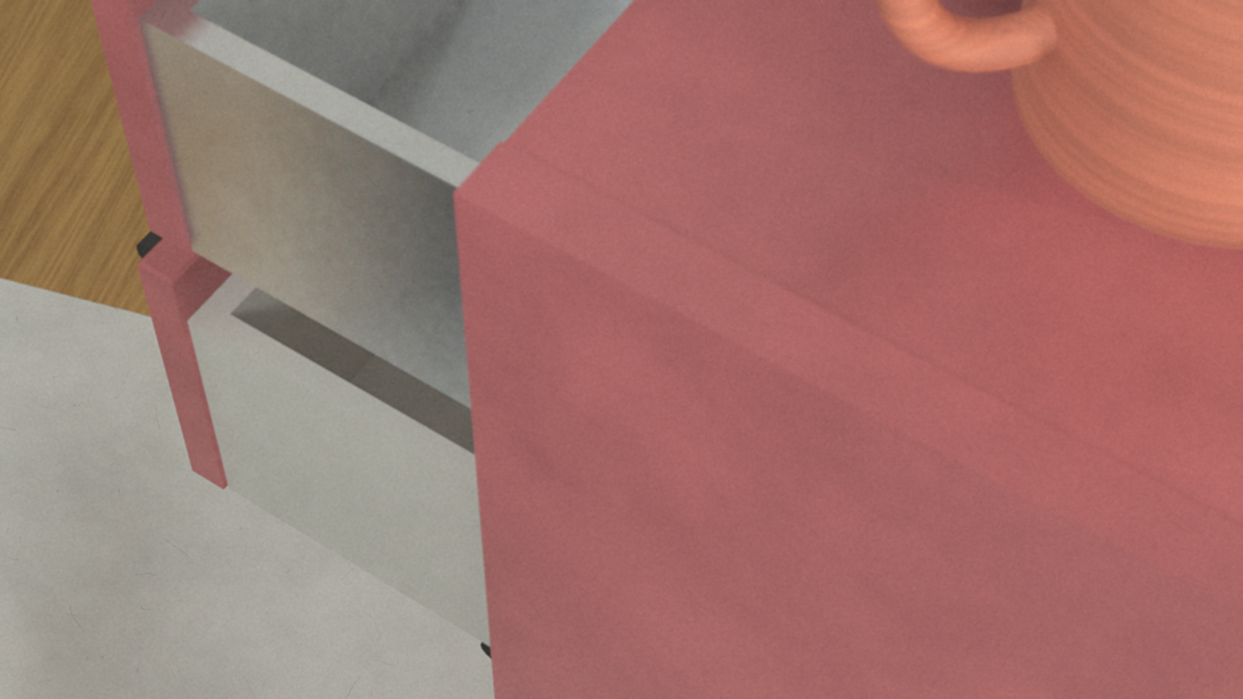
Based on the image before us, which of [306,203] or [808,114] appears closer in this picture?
[808,114]

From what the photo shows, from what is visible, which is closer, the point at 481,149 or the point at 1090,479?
the point at 1090,479

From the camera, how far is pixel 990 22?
0.42m

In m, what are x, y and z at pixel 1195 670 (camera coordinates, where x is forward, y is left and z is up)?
(0.403, -0.101, -0.056)

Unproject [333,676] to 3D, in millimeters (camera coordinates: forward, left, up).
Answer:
(1063, 134, -152)

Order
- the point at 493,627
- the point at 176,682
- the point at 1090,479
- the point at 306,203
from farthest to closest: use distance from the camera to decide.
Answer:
1. the point at 176,682
2. the point at 493,627
3. the point at 306,203
4. the point at 1090,479

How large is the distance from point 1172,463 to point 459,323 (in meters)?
0.18

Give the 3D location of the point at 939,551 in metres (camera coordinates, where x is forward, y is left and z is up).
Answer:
(0.424, -0.059, -0.037)

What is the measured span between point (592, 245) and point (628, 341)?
0.069 ft

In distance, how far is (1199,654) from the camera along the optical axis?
39.9 cm

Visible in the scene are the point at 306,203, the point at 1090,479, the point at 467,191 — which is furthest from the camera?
the point at 306,203

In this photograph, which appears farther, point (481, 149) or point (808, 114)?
point (481, 149)

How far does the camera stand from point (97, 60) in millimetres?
2217

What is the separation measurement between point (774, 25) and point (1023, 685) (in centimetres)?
13.9

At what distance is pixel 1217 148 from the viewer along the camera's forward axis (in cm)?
40.7

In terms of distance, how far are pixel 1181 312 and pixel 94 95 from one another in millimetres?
1888

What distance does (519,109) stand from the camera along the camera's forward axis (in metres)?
0.60

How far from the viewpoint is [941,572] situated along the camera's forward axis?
429mm

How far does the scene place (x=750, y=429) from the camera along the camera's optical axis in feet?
1.42

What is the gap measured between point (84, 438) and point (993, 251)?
79.0cm

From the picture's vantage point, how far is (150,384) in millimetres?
1158

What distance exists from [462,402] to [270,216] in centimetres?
6.4

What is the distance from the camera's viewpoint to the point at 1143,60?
1.313 ft
